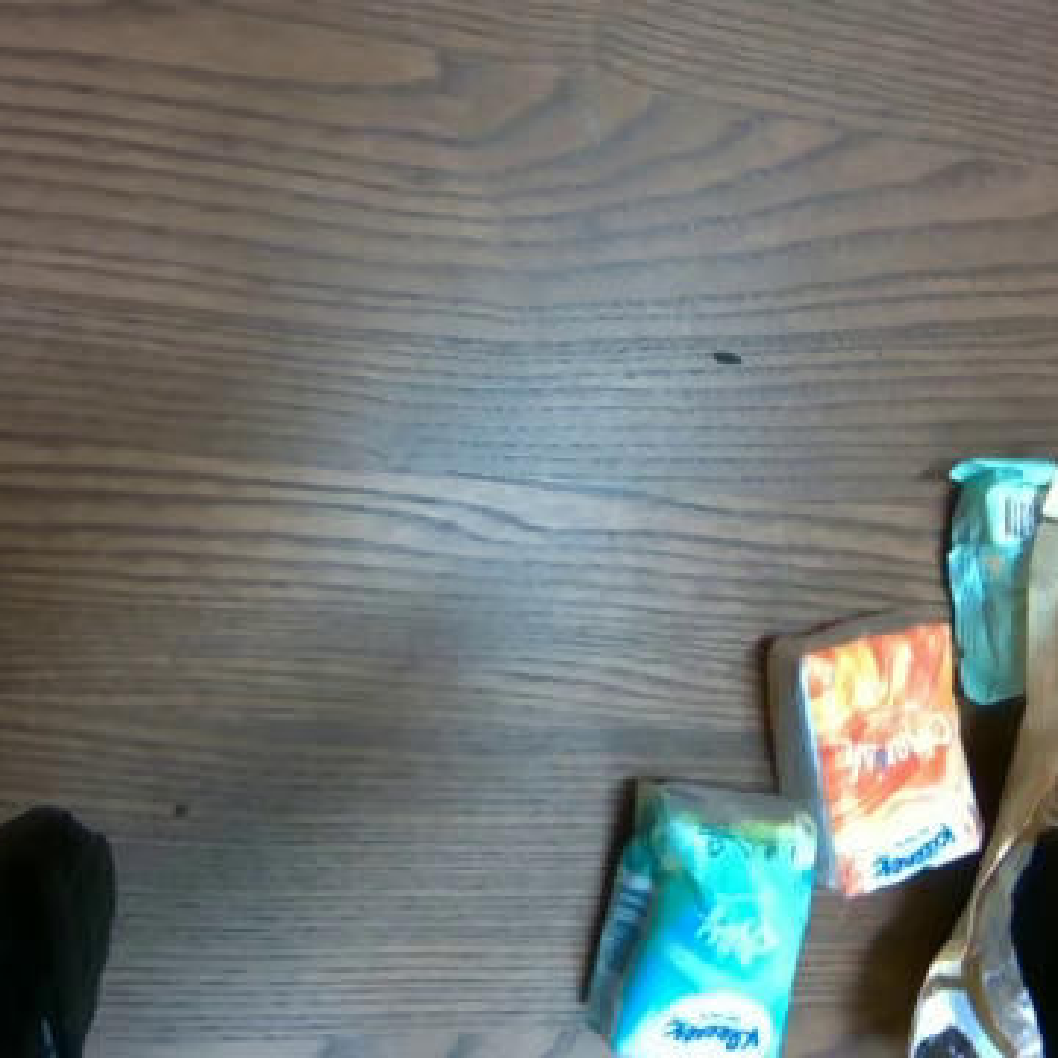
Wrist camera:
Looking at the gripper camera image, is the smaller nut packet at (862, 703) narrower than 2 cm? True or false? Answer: false
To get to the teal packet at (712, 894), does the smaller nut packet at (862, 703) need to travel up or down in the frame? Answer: down
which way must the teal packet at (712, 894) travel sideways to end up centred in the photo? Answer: left
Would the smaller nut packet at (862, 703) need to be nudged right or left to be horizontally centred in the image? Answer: left
